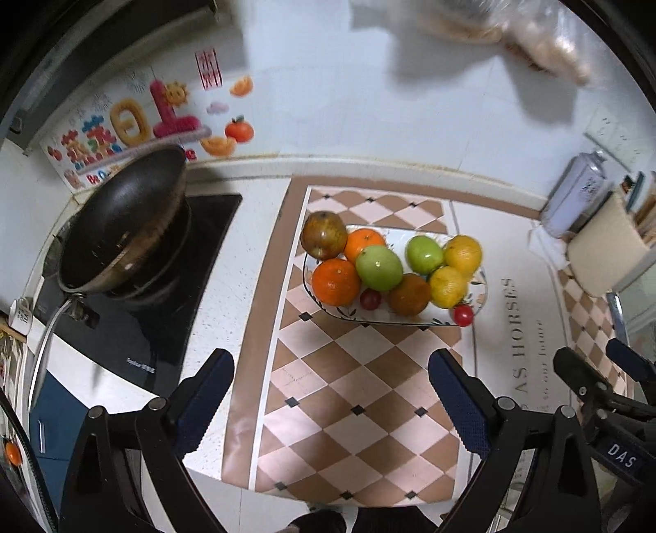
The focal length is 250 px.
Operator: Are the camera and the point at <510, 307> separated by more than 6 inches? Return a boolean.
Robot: true
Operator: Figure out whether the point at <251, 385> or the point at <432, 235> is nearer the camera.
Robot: the point at <251, 385>
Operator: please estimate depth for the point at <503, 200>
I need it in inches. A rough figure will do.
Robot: ~18 inches
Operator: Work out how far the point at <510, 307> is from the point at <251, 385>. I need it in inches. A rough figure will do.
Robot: ~16 inches
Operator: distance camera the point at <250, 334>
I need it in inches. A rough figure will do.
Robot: ~13 inches
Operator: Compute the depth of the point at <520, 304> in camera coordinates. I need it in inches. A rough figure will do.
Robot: ~13 inches
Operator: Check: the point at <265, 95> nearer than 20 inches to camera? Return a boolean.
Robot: true
